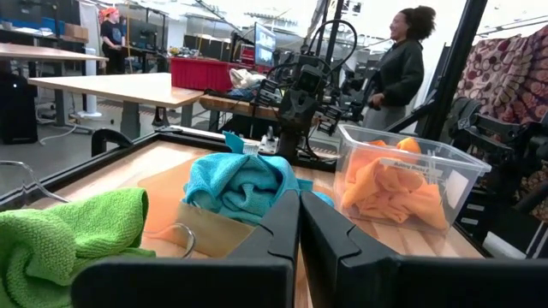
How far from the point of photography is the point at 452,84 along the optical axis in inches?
26.35

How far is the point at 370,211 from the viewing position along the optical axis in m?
0.534

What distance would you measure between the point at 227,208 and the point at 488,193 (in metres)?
0.811

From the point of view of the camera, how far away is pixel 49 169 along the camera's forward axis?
7.461 ft

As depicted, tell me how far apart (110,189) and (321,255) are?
0.503 m

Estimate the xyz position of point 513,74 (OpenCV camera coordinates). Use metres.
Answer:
(2.080, -0.713, 2.401)

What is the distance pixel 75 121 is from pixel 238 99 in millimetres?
2714

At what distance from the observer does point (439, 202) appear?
51.1cm

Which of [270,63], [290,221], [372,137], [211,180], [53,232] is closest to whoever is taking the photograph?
[290,221]

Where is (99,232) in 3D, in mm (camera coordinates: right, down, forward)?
(-128, 55, 199)

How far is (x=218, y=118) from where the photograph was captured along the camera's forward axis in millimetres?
1826

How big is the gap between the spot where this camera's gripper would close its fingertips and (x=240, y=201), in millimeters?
245

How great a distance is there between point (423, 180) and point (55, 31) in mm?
5022

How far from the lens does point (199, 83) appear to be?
2027 mm

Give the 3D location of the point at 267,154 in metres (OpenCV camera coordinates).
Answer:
(-0.023, -0.005, 0.775)

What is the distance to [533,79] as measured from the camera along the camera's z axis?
7.138 ft

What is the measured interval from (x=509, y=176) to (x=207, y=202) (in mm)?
851

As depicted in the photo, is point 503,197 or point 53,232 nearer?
point 53,232

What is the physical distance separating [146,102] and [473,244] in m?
1.441

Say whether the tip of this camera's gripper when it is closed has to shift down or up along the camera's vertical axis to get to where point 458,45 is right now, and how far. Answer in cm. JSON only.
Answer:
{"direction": "up", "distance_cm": 28.0}

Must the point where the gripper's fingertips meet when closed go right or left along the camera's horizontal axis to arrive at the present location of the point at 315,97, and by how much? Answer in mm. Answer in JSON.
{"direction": "right", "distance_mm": 75}

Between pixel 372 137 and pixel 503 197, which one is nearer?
pixel 372 137

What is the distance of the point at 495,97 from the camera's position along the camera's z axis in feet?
8.487

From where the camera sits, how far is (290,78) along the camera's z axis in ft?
2.246

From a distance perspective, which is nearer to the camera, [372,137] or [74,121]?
[372,137]

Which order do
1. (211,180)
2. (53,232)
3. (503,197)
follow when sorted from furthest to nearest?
1. (503,197)
2. (211,180)
3. (53,232)

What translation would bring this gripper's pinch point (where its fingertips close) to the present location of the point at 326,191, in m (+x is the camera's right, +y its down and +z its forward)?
(0.106, 0.061, 0.523)
